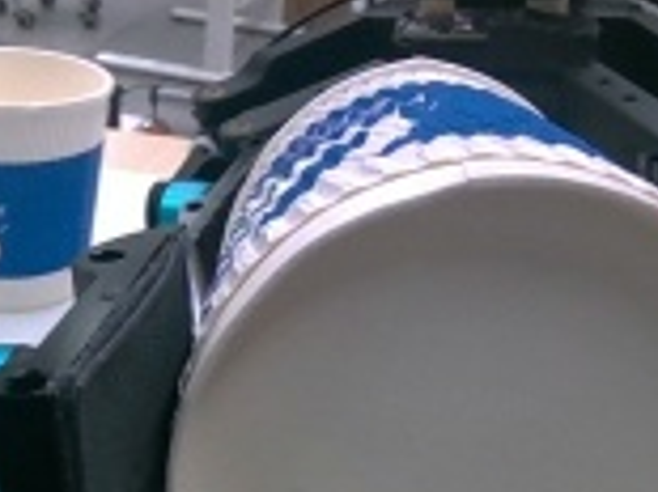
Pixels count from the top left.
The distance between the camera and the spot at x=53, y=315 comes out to 39 cm.
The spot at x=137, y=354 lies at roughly 9 cm from the camera.
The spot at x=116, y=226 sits 47 cm from the camera.
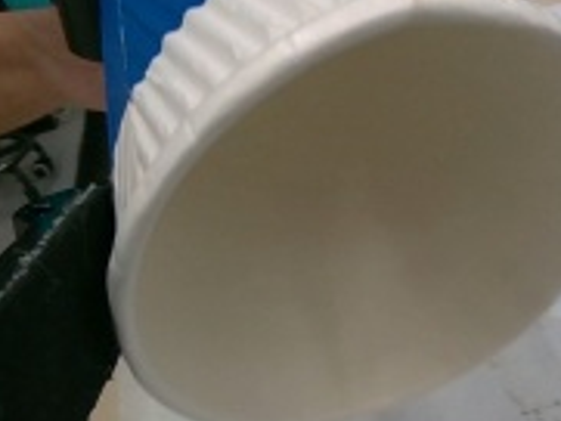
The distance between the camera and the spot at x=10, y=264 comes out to 8 cm.
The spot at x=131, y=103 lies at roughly 9 cm from the camera.
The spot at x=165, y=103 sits 8 cm from the camera.
